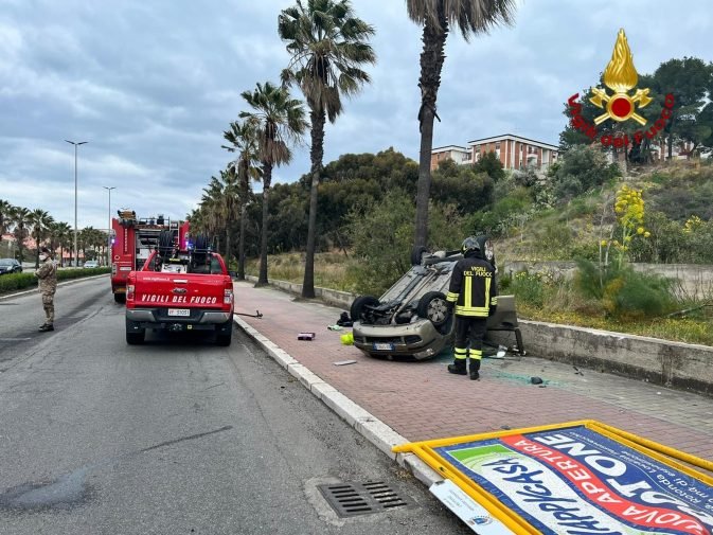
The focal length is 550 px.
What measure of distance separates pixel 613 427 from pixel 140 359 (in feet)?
23.6

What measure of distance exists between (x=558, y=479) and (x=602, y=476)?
12.9 inches

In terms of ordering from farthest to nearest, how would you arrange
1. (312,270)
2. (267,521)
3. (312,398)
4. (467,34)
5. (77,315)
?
(312,270), (77,315), (467,34), (312,398), (267,521)

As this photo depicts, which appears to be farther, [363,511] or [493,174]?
[493,174]

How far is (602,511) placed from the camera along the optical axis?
3344 mm

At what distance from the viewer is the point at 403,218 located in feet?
49.0

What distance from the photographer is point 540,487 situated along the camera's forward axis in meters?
3.66

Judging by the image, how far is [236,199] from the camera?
4828cm

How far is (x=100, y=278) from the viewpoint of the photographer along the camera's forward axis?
44.8 metres

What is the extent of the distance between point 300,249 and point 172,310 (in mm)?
47257

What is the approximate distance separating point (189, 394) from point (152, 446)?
2.00 meters

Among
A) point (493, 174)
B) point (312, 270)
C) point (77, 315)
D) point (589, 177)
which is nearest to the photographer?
point (77, 315)

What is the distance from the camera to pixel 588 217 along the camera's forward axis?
25.8 metres

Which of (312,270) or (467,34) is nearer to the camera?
(467,34)

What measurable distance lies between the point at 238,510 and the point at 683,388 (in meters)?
5.42

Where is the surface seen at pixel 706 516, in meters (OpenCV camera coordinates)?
(2.06, 1.47, 3.26)

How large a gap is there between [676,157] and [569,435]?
187 feet

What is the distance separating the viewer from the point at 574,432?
15.7ft

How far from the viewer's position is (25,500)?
3.71 meters

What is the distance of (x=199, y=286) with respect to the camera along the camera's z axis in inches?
388

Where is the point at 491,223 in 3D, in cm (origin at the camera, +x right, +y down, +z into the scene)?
(839, -277, 3447)

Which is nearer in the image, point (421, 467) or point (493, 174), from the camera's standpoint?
point (421, 467)

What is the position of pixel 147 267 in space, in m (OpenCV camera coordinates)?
(-4.40, 0.00, 11.66)
